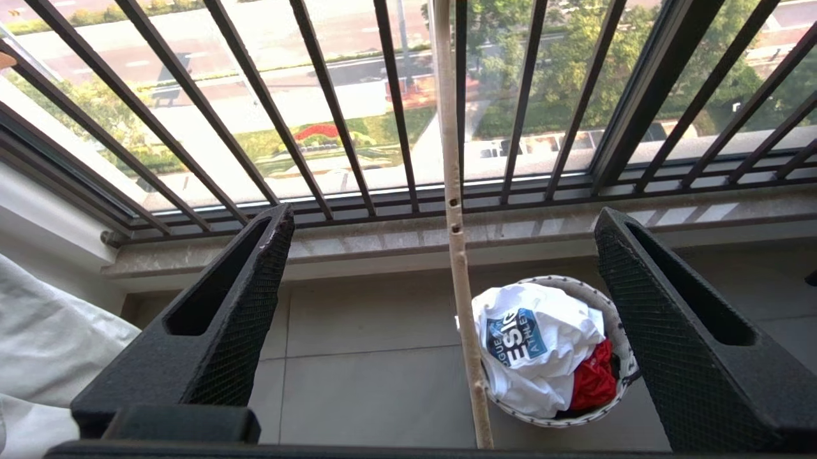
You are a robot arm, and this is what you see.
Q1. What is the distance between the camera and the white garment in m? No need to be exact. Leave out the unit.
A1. 0.92

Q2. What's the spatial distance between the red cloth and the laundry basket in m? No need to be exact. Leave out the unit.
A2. 0.25

